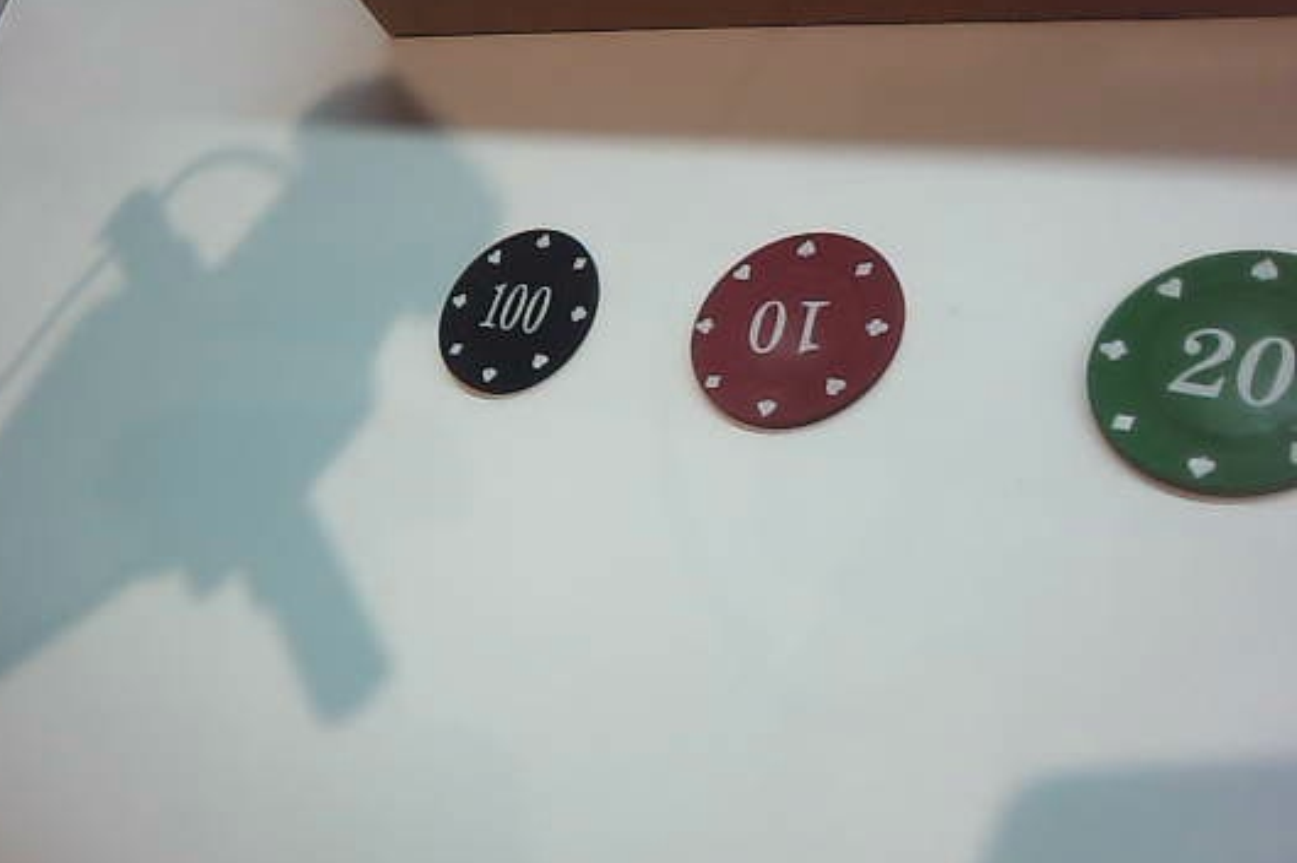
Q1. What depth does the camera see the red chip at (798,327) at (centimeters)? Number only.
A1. 20.2

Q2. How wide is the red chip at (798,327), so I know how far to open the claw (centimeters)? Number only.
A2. 3.8

